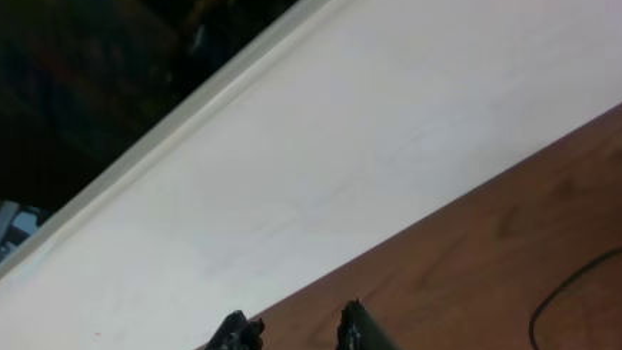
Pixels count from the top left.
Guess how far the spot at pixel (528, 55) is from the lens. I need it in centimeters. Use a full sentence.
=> From where the picture was taken, the spot at pixel (528, 55) is about 58.3 cm away.
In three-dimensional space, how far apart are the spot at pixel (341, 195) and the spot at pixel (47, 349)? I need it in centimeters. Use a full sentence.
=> Between the spot at pixel (341, 195) and the spot at pixel (47, 349), the distance is 64.1 cm.
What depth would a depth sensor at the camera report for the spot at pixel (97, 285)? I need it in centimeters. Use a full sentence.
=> The spot at pixel (97, 285) lies at roughly 74.7 cm from the camera.
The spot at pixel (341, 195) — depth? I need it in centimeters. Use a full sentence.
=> From the look of it, the spot at pixel (341, 195) is 68.6 cm from the camera.
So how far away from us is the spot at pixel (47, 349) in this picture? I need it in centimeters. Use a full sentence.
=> From the look of it, the spot at pixel (47, 349) is 84.3 cm from the camera.
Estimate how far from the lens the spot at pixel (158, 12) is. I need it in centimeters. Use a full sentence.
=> The distance between the lens and the spot at pixel (158, 12) is 214.5 cm.
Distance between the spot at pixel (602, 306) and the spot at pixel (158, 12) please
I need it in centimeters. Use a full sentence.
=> The segment joining the spot at pixel (602, 306) and the spot at pixel (158, 12) has a length of 213.5 cm.
